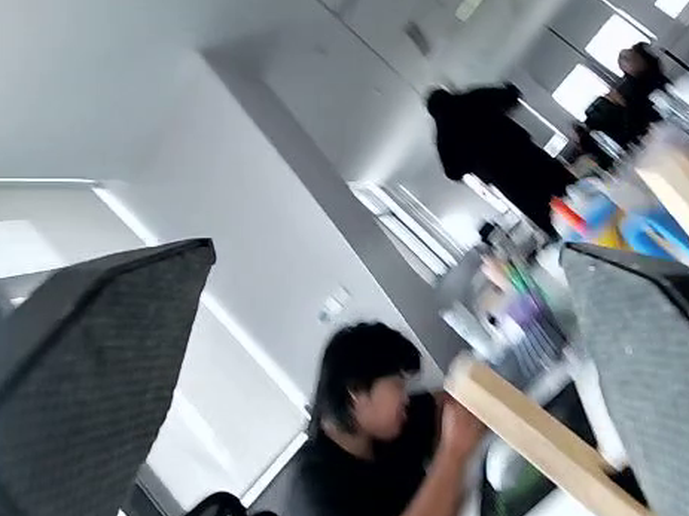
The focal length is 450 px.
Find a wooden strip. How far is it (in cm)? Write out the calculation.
Position in the image: (532, 431)
Edges: (545, 473), (575, 436)
Size in the image = sqrt((575 - 545)^2 + (473 - 436)^2) = 48 px
Actual size ≈ 2.7 cm
Distance = focal length * actual size / size in the image = 450 * 2.7 / 48 = 25.3 cm
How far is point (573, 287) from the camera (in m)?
0.096
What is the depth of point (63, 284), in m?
0.064
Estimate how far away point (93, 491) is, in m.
0.061
